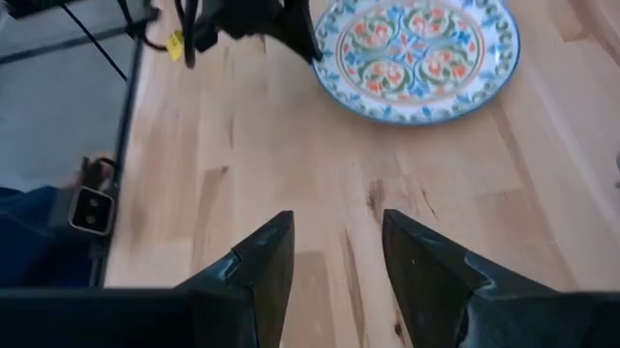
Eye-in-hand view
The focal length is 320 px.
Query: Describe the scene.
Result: A decorated plate sits on a light wooden table, with a black gripper's fingers in the foreground. Another black device reaches toward the plate's edge at the top. A grey floor and some dark blue fabric are visible off to the left.
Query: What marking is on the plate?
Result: A colourful floral pattern
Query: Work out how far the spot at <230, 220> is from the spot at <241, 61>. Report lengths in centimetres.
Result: 21.0
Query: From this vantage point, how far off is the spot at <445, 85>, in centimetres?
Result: 31.2
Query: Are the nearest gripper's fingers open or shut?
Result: Open
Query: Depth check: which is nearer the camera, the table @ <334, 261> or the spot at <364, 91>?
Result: table @ <334, 261>
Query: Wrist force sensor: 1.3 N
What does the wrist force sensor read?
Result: The wrist force sensor reads 1.3 N.
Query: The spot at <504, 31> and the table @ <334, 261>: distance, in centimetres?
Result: 28.3
